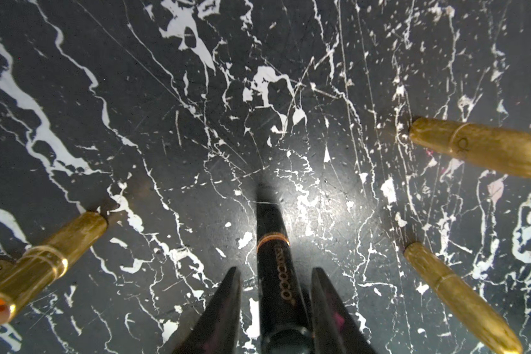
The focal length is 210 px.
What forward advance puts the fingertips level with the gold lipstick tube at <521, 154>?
1.6 cm
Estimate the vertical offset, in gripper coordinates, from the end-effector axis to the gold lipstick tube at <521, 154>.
Up 5.1 cm
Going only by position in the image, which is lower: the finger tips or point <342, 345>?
Point <342, 345>
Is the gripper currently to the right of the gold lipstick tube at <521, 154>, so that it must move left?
No
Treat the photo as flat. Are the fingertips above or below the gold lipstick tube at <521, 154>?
Below
